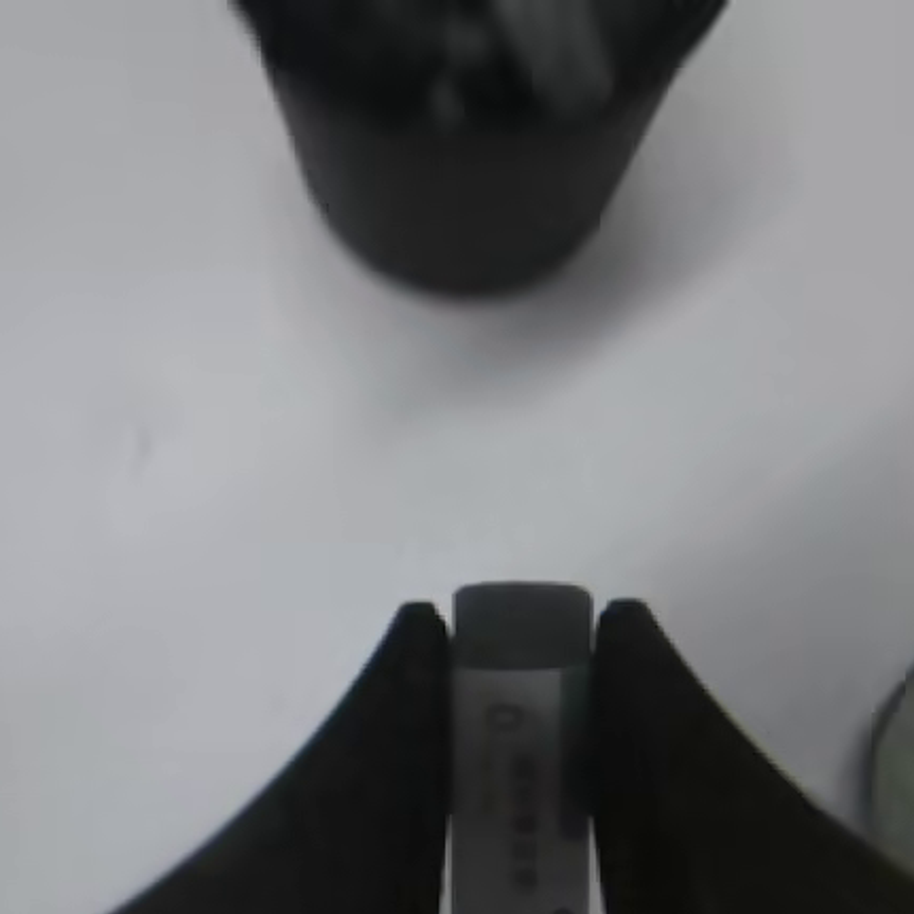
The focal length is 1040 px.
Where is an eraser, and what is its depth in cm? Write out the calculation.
Position in the image: (522, 787)
Opposite edges: (453, 800), (584, 801)
Apparent size = √((584 - 453)² + (801 - 800)²) = 131 px
True size ≈ 1.4 cm
Depth = focal length × true size / apparent size = 1040 × 1.4 / 131 = 11.1 cm
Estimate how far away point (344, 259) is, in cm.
22.7
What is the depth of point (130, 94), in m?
0.221
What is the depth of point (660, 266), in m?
0.232
